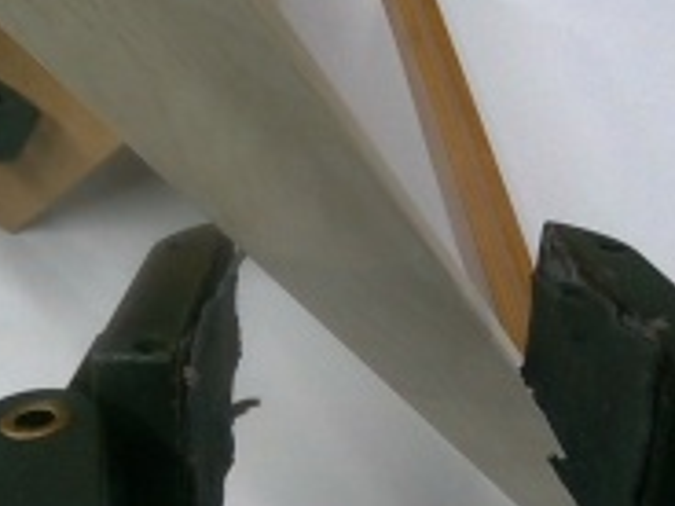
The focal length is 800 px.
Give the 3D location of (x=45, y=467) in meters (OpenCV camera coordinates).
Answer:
(-0.023, 0.017, 0.063)

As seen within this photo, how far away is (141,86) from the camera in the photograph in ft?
0.212

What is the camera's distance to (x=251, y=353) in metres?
0.241

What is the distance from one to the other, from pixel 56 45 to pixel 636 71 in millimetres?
282

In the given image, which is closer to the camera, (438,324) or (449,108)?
(438,324)

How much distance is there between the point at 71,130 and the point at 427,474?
0.140 meters

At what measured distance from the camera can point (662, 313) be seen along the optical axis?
7.9 cm

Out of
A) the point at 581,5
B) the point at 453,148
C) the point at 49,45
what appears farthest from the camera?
the point at 581,5

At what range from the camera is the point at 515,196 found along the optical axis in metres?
0.271

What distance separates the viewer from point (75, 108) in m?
0.225

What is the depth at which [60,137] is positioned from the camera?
232mm

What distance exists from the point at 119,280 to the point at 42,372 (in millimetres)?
39

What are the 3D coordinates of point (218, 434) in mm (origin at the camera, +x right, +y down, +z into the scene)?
(-13, 19, 84)

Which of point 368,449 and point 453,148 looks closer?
point 368,449

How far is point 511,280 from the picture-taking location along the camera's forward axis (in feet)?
0.776

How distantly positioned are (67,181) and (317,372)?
0.312 ft

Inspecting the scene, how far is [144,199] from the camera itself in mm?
282

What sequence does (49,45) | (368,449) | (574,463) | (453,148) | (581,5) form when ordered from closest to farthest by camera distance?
(49,45) < (574,463) < (368,449) < (453,148) < (581,5)

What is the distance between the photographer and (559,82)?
0.993 ft

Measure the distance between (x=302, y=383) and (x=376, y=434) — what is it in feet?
0.088

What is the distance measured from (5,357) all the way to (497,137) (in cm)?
18.2

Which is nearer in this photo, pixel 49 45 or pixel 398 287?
pixel 49 45

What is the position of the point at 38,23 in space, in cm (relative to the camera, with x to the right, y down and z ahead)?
(-2.3, -1.7, 5.9)
